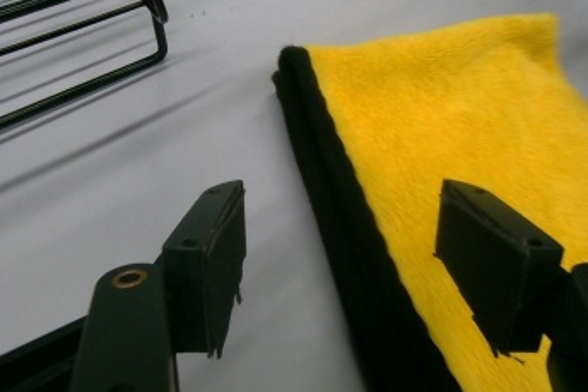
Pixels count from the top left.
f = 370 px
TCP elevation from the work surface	36 mm
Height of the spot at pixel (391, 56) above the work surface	15 mm
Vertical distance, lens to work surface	139 mm
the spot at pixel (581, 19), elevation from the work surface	0 mm
